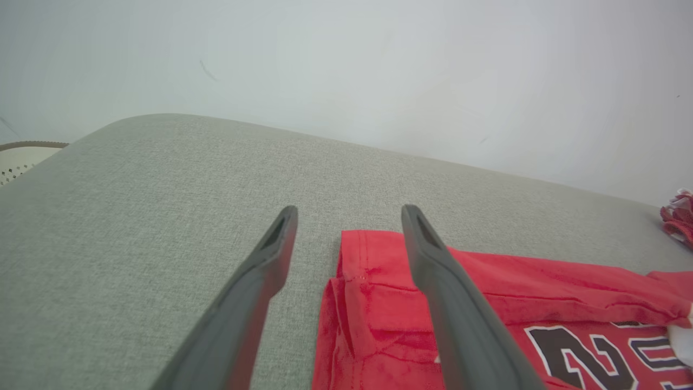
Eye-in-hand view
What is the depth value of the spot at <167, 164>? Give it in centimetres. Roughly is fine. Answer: I'd estimate 25cm.
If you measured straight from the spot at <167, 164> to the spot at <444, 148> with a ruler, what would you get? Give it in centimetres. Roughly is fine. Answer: About 50cm.
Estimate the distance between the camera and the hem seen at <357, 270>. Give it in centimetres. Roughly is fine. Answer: I'd estimate 16cm.
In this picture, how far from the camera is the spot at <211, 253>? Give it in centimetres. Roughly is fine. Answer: 18cm or so.
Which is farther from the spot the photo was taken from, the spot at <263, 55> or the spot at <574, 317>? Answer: The spot at <263, 55> is further away.
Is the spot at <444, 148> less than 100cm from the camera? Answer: Yep.
